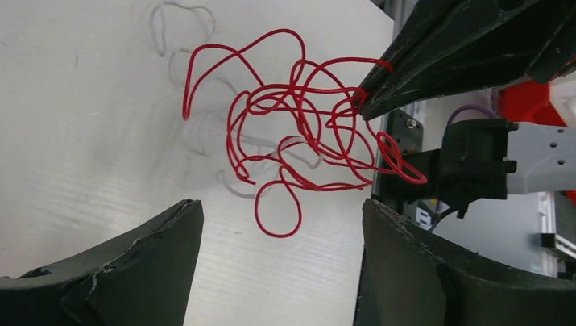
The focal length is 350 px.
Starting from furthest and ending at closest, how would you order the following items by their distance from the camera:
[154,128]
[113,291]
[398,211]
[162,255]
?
1. [398,211]
2. [154,128]
3. [162,255]
4. [113,291]

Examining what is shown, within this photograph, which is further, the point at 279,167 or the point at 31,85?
the point at 279,167

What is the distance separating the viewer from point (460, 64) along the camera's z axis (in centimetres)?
16.0

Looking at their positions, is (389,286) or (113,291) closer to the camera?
(113,291)

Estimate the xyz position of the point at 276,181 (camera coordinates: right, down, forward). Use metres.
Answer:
(-0.012, 0.019, 0.368)

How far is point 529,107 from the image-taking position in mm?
654

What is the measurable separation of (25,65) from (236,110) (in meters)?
0.175

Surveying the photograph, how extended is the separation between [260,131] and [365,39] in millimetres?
233

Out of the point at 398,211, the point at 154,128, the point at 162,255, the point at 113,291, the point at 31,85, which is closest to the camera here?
the point at 113,291

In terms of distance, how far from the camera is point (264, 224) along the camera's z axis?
351 millimetres

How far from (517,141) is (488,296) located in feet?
1.155

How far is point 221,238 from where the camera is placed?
0.322 m

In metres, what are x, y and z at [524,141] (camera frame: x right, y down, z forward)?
(0.234, -0.021, 0.344)

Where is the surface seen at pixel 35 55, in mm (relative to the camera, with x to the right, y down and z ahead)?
(-192, -82, 261)

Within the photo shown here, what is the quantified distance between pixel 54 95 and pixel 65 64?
2.7cm

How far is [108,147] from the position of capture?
28.0 cm

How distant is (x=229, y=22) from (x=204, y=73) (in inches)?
2.74

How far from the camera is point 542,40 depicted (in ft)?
0.482

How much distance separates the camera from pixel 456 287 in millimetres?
68

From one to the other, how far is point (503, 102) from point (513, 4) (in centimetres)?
68.2

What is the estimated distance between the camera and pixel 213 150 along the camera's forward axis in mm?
333

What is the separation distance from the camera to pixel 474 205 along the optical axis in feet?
1.928

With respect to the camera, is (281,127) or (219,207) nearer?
(219,207)
